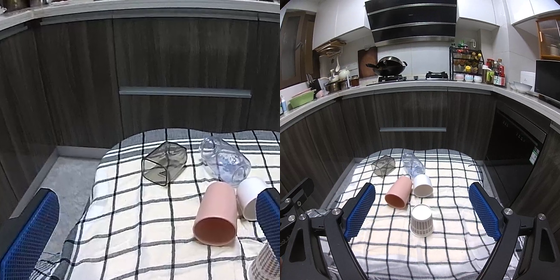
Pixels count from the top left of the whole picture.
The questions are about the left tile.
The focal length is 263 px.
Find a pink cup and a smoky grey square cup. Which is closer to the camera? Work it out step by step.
Pink cup: pixel (215, 220), depth ~ 42.7 cm
Smoky grey square cup: pixel (164, 162), depth ~ 60.0 cm
Comparison: 42.7 < 60.0
Closer: pink cup
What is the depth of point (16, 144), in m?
1.013
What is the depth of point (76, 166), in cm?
138.7
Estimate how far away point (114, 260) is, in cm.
39.6
